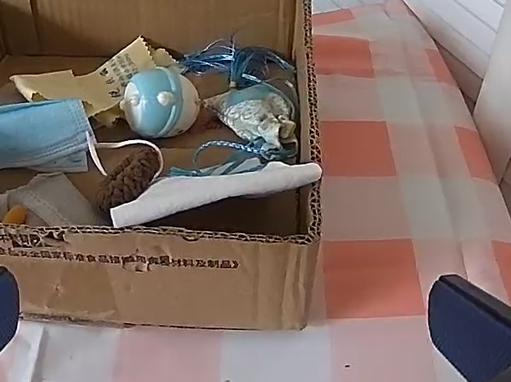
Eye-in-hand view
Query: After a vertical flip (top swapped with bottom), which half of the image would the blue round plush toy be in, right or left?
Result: left
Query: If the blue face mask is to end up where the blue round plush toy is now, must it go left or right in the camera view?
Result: right
